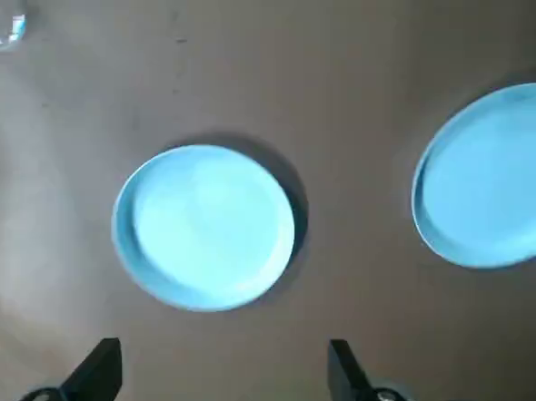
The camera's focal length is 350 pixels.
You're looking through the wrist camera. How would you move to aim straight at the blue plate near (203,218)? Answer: 3.7 cm left; 3.1 cm up
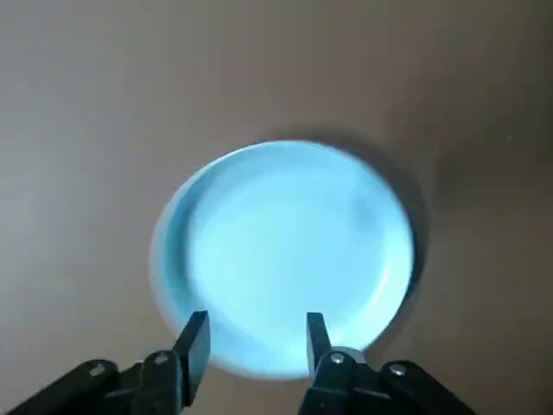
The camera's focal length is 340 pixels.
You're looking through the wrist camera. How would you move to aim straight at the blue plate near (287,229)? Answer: 1.5 cm right; 2.8 cm up
